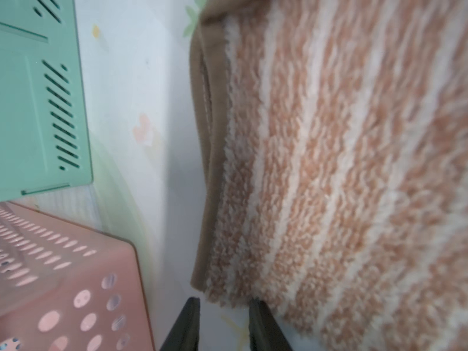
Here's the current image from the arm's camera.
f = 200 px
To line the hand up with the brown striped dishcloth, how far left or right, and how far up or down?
3.4cm right, 8.3cm up

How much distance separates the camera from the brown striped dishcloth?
5.3cm

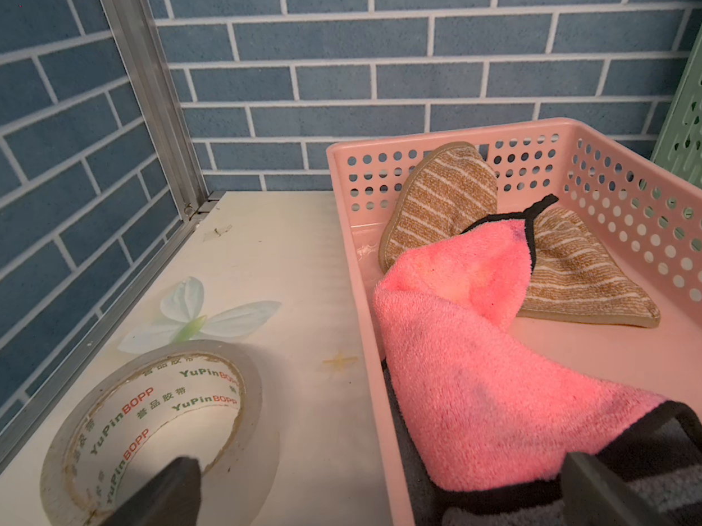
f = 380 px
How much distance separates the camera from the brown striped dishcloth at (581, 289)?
27.5cm

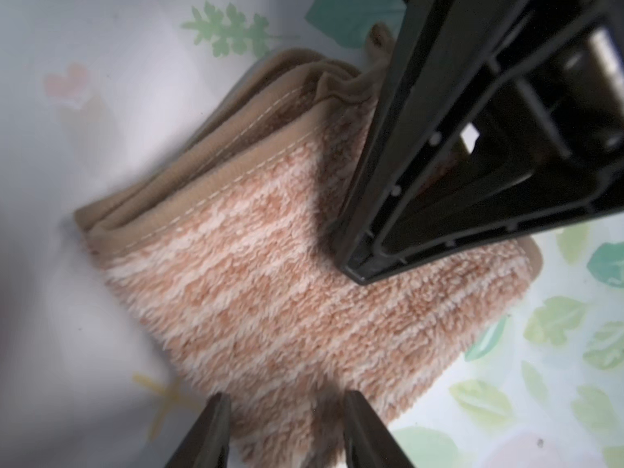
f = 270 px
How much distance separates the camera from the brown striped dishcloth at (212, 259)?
9.9cm

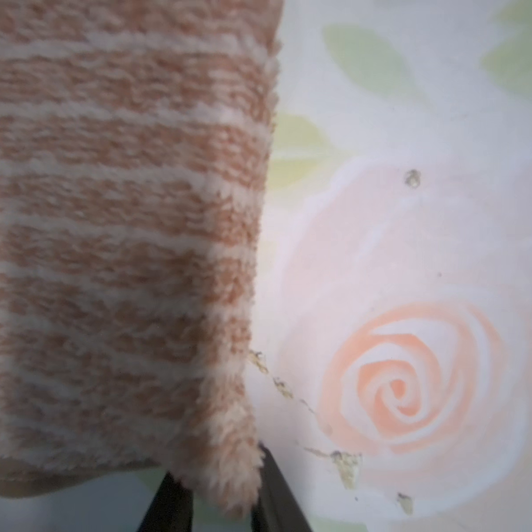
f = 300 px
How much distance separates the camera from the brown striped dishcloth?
7.0cm

